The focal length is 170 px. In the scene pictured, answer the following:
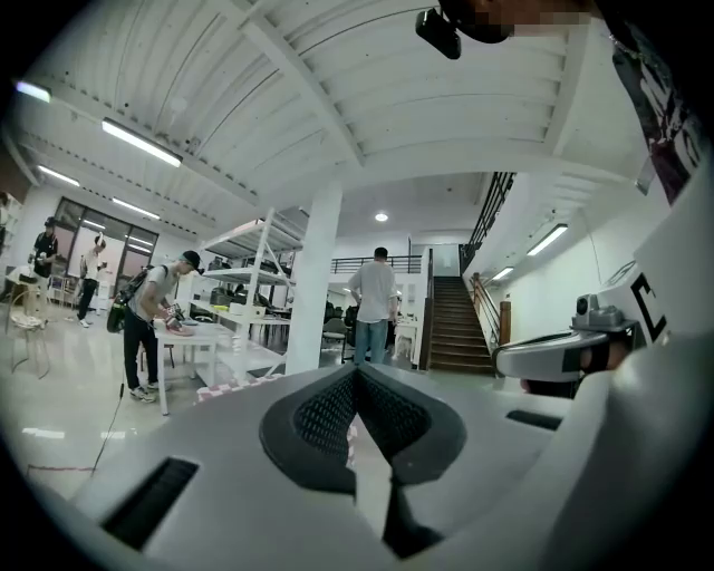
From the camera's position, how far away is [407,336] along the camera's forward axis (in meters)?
3.396

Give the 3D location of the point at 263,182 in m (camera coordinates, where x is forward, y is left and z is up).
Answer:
(2.156, 1.368, 1.531)

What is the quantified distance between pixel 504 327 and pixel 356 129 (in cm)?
344.8

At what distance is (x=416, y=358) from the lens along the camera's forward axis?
2.759m

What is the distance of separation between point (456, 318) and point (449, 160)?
364.6 centimetres

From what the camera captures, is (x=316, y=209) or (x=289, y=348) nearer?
(x=289, y=348)

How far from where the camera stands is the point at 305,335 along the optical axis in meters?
1.476

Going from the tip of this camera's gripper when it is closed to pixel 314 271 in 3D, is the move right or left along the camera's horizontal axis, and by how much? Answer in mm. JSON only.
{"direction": "left", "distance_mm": 388}

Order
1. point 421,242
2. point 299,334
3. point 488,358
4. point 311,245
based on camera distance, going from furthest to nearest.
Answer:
point 421,242, point 488,358, point 311,245, point 299,334

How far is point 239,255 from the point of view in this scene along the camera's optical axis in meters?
2.379

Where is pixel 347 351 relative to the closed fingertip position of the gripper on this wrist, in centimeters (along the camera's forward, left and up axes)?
(322.2, 14.1, -138.2)

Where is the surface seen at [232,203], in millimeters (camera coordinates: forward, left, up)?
(2657, 2339, 1534)

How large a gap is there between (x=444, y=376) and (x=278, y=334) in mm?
4259

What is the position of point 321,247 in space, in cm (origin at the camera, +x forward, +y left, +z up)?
(165.9, 32.4, 36.2)

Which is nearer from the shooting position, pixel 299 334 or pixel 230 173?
pixel 299 334

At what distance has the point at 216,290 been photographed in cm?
193.9

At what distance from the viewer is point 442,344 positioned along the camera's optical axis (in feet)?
10.038

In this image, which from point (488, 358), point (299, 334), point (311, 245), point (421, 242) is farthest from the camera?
point (421, 242)

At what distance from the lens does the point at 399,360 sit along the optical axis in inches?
125.56

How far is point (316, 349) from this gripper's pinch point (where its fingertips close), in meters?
1.634

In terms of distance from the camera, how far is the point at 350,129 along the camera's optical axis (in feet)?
4.344

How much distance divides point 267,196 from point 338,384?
3.100 meters

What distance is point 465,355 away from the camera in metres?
2.673

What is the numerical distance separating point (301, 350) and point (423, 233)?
6.714m

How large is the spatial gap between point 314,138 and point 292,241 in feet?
3.809

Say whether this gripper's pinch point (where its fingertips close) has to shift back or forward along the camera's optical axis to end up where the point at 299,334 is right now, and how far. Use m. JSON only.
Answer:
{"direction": "forward", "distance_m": 1.355}

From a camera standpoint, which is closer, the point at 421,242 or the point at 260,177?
the point at 260,177
